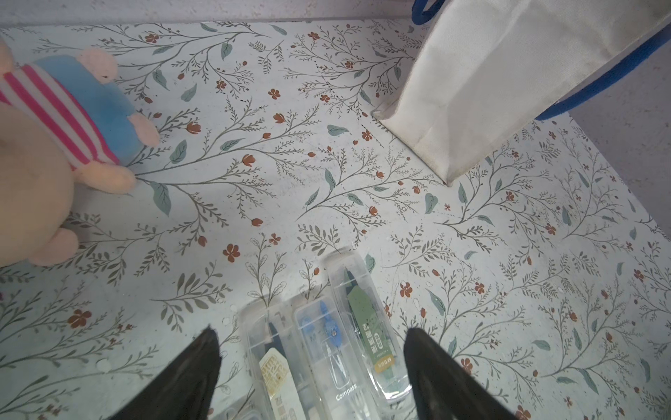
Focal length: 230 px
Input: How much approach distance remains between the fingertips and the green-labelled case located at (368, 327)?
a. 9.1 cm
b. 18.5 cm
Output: a.
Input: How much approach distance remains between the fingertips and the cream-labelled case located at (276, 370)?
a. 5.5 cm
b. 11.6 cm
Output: a.
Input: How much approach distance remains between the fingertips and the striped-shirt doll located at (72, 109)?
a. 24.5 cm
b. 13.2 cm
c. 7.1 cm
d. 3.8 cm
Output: b.
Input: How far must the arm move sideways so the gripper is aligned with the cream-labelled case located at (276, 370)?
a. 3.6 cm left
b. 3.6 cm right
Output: a.
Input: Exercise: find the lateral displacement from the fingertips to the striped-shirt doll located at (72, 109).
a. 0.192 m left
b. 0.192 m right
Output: a.
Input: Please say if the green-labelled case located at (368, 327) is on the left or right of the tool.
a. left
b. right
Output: b.
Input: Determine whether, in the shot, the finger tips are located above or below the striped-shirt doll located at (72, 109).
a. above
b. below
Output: b.
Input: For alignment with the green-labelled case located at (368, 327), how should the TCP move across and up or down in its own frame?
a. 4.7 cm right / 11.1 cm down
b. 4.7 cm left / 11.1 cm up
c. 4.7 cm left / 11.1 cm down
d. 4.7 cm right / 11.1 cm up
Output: a.
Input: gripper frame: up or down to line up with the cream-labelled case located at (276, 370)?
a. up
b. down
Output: b.
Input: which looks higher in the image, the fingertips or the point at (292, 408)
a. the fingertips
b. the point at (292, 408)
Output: a.
